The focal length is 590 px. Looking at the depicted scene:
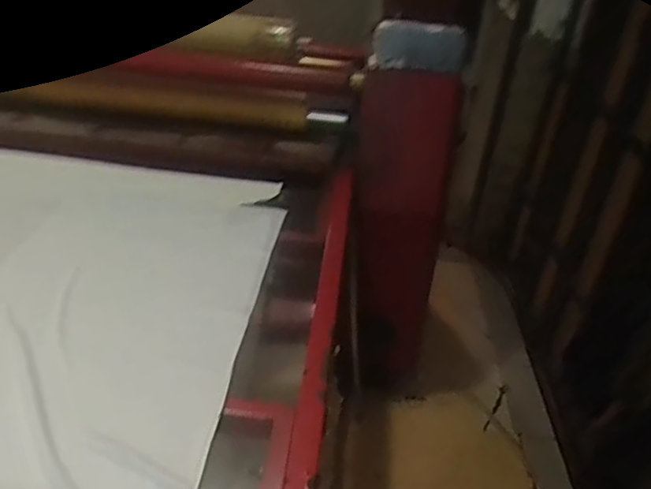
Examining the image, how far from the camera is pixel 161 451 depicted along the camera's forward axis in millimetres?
763

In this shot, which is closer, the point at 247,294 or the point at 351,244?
the point at 247,294

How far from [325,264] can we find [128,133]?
37.28 inches

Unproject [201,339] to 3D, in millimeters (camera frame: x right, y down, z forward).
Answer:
(-198, 152, 944)

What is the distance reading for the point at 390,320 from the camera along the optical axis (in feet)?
6.802

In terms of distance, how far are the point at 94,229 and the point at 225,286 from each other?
32.0 cm

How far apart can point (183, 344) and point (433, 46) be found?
1068 millimetres

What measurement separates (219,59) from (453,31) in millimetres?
696

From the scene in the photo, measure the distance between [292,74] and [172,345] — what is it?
105.2 cm

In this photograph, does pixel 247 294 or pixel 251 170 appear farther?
pixel 251 170

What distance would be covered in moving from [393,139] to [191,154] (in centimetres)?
60.5

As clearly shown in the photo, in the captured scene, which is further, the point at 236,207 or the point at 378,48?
the point at 378,48

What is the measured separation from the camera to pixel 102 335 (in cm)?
94.0

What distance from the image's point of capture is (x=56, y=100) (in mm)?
1857

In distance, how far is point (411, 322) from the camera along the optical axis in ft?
6.900

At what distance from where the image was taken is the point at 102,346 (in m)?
0.919

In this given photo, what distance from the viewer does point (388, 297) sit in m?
2.007

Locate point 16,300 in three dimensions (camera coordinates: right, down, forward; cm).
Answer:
(-52.3, 9.4, 99.8)

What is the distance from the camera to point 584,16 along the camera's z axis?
2.291 m

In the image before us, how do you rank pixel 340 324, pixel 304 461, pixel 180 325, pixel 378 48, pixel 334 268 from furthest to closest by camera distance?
pixel 340 324 → pixel 378 48 → pixel 334 268 → pixel 180 325 → pixel 304 461

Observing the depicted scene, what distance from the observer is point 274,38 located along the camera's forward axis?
174.7cm

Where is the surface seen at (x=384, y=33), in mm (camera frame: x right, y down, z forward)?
(161, -577, 1617)

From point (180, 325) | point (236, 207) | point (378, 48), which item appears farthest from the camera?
point (378, 48)
